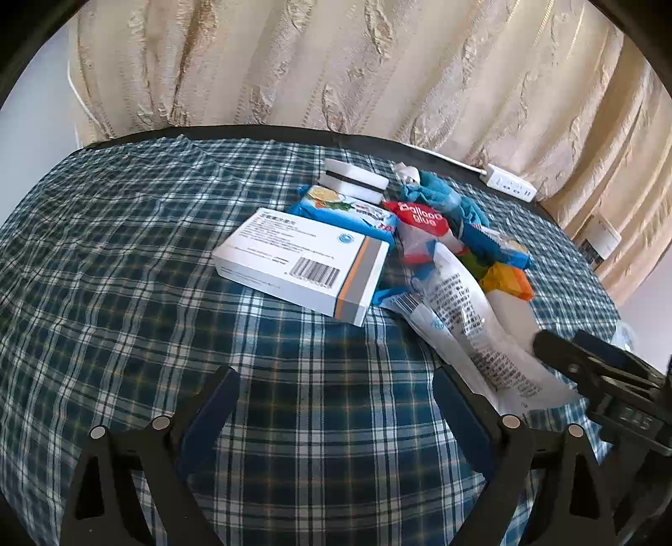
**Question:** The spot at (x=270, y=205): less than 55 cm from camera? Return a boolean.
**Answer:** true

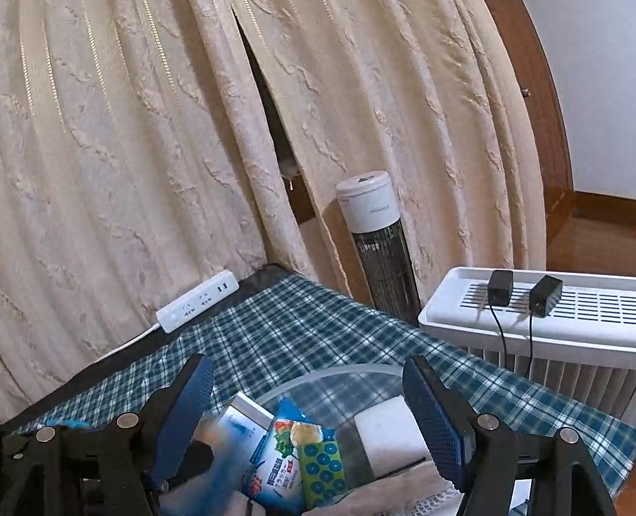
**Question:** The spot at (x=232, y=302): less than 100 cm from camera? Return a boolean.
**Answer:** true

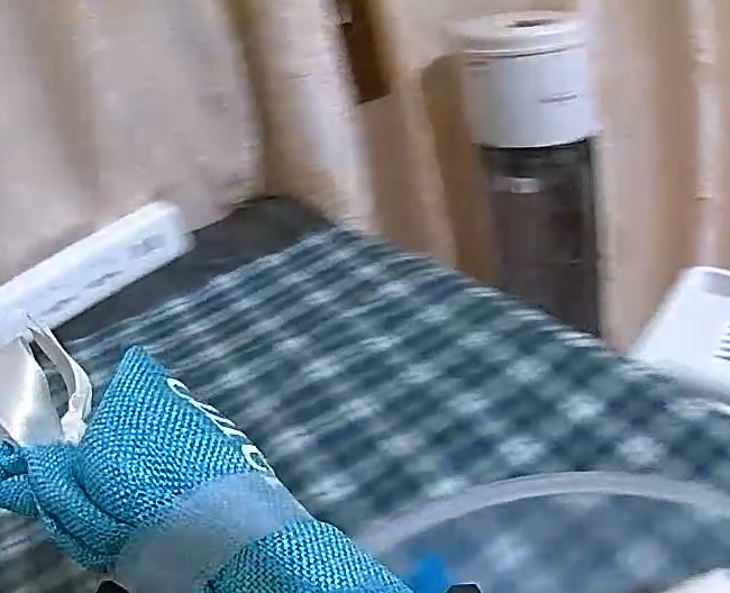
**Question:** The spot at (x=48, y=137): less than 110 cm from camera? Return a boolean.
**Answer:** true

